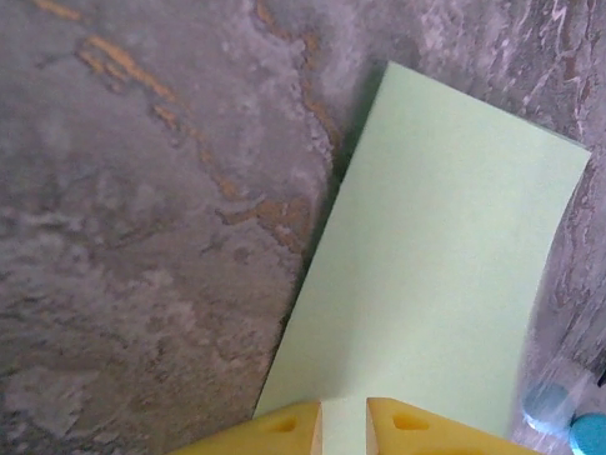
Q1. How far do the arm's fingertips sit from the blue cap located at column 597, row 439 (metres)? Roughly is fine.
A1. 0.39 m

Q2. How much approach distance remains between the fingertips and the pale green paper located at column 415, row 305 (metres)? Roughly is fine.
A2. 0.01 m

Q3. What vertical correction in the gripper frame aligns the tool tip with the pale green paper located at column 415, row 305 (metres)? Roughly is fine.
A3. 0.02 m up

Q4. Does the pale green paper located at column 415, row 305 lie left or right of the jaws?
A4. right

